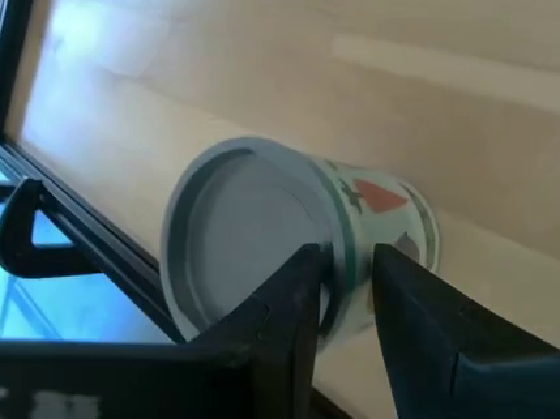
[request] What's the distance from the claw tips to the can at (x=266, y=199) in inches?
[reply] 1.1
